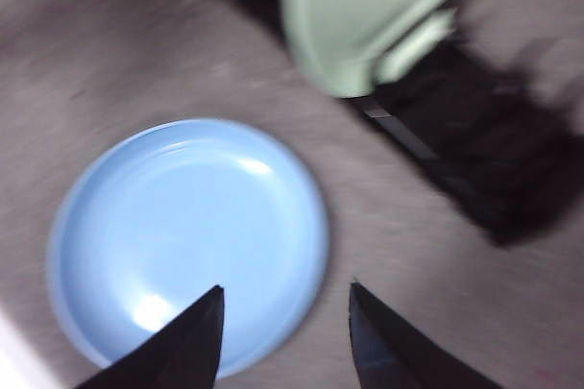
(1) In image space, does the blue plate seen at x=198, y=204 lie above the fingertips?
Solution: Yes.
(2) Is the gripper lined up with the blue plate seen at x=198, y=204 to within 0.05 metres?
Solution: no
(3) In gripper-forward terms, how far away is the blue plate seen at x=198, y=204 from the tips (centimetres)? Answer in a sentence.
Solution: Along the gripper's pointing direction, the blue plate seen at x=198, y=204 lies ahead of the fingertips by 22.4 centimetres.
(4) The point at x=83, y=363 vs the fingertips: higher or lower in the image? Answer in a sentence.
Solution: In the image, the point at x=83, y=363 appears lower than the fingertips.
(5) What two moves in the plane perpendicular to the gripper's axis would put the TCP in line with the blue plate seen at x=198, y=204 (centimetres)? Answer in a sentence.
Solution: Move the gripper 7.1 centimetres to the left and 6.3 centimetres down.
